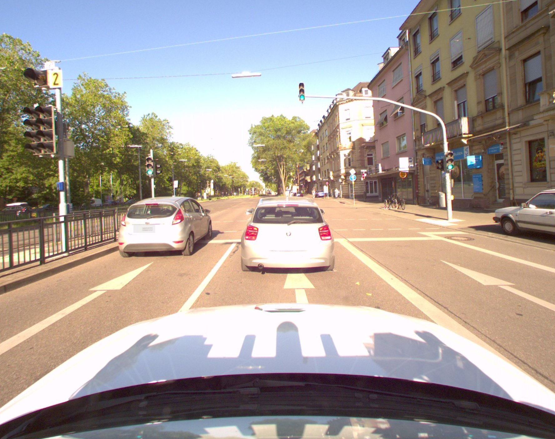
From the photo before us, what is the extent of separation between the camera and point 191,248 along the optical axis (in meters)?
7.93

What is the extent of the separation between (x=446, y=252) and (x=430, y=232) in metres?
3.55

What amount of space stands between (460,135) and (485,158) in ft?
5.90

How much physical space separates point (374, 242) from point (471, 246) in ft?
8.00

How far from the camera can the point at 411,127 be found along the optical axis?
956 inches

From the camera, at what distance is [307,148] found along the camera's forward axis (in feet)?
220

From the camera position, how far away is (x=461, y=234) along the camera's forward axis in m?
10.1

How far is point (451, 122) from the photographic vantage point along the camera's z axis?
17.7 metres

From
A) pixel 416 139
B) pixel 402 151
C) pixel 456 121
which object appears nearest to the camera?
pixel 456 121

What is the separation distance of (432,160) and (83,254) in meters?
21.7

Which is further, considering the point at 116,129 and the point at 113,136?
the point at 116,129

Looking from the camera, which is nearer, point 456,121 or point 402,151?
point 456,121

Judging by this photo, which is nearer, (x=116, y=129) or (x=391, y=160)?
(x=391, y=160)

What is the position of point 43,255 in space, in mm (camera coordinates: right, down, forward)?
(-5440, 813, 7133)

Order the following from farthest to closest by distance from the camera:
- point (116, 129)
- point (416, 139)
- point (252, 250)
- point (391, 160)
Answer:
point (116, 129)
point (391, 160)
point (416, 139)
point (252, 250)

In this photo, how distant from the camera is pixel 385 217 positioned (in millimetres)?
16254

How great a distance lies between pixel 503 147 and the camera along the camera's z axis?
1501cm

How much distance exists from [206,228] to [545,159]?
1443cm

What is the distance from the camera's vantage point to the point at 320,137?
71.1 metres

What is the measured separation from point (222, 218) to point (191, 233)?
9.94 m

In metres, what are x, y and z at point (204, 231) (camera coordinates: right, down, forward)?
(-2.19, 0.31, 9.11)

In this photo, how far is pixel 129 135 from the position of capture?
40.8 m

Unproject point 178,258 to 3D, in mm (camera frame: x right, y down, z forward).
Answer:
(-2279, 865, 7027)
